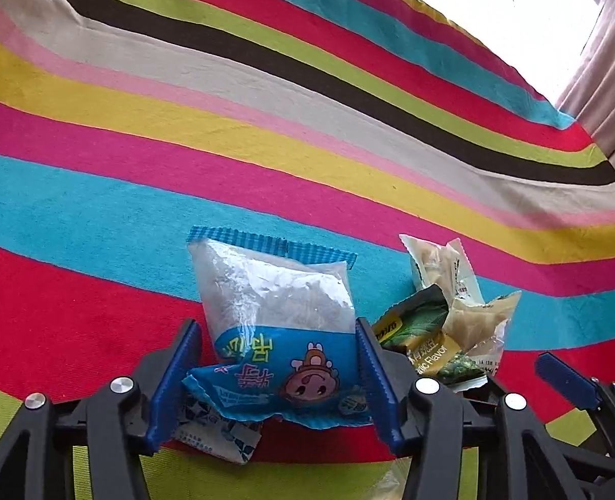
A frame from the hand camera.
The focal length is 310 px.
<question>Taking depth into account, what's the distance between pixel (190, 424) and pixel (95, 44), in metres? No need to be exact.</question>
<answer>roughly 0.31 metres</answer>
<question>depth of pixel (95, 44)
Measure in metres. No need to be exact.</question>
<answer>roughly 0.19 metres</answer>
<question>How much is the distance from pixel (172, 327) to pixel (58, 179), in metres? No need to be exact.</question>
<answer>roughly 0.12 metres</answer>
